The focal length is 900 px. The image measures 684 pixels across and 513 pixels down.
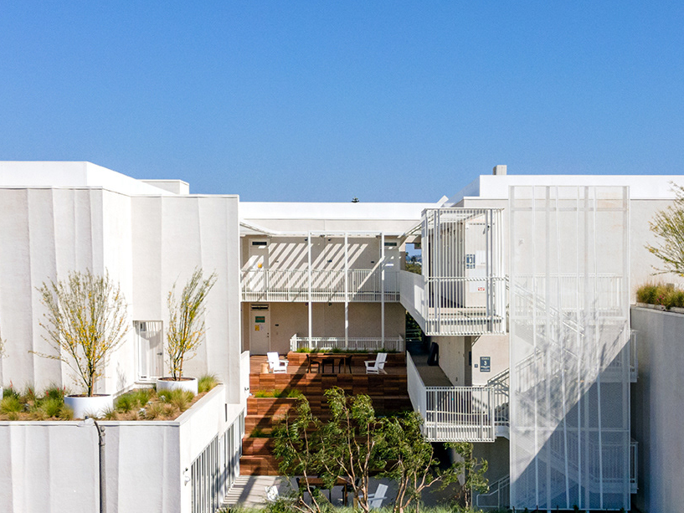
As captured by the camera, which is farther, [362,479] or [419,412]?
[419,412]

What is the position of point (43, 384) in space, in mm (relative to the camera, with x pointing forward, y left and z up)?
(22089, 7184, -3143)

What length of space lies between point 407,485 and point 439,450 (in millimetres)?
8868

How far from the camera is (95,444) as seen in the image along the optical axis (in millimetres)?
17628

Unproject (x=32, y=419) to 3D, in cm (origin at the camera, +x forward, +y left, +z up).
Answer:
(1838, 623, -333)

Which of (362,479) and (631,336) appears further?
(631,336)

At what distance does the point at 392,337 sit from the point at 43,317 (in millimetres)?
16847

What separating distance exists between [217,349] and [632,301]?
1114cm

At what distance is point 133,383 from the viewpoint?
2436 cm

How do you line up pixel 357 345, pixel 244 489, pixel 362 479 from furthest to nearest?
1. pixel 357 345
2. pixel 244 489
3. pixel 362 479

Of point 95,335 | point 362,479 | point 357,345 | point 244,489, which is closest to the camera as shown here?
point 362,479

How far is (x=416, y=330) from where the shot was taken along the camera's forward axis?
1373 inches

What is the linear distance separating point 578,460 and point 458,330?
4209 mm

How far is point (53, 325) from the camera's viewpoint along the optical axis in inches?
867

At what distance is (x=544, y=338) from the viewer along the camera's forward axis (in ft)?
69.4

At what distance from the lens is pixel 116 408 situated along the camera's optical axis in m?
19.3

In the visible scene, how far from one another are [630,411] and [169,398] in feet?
35.5

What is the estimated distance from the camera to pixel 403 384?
29074 mm

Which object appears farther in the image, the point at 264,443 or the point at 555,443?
the point at 264,443

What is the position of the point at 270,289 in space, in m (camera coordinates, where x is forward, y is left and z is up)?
(35.75, 2.79, -1.35)

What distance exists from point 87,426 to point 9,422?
1.55 m

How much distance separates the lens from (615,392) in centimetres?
2096

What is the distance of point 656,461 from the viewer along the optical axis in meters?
19.7
